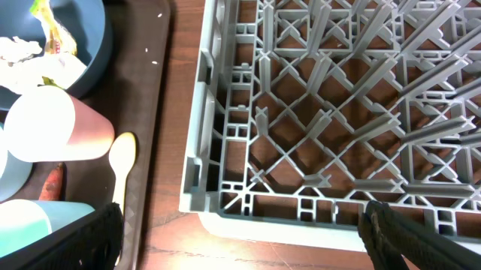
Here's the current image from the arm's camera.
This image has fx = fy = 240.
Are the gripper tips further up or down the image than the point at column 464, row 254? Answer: up
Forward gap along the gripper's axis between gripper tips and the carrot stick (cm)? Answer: 16.6 centimetres
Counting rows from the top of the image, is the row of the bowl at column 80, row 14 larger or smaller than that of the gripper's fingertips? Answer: smaller
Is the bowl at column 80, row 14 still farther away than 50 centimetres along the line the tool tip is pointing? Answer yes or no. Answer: no
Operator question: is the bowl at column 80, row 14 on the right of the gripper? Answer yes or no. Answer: no
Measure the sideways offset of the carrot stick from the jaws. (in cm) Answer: left: 22.5 centimetres
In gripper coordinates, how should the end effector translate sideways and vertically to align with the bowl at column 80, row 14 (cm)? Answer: left: 23.0 centimetres and up: 8.4 centimetres
